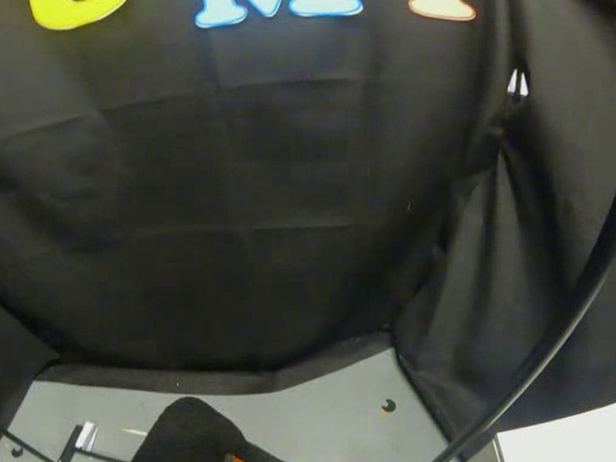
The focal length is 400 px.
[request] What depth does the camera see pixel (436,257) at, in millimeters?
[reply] 1120 mm.
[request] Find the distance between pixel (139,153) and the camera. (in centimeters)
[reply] 75.7 cm.
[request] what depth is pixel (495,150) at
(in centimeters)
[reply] 90.8 cm.
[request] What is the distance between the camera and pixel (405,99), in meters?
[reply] 0.800 m.
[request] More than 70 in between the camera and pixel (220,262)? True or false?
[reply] False.
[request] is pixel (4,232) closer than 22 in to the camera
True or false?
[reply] False.
